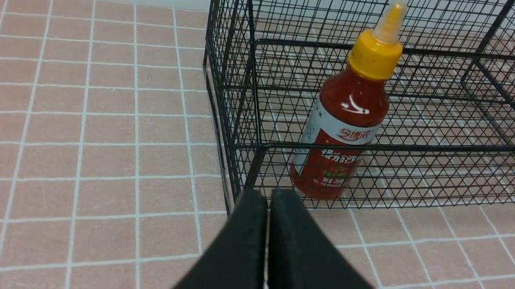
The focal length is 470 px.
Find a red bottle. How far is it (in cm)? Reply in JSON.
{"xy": [349, 112], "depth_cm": 33.2}
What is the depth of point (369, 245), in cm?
41.4
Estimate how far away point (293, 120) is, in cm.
51.2
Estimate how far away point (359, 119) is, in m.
0.332
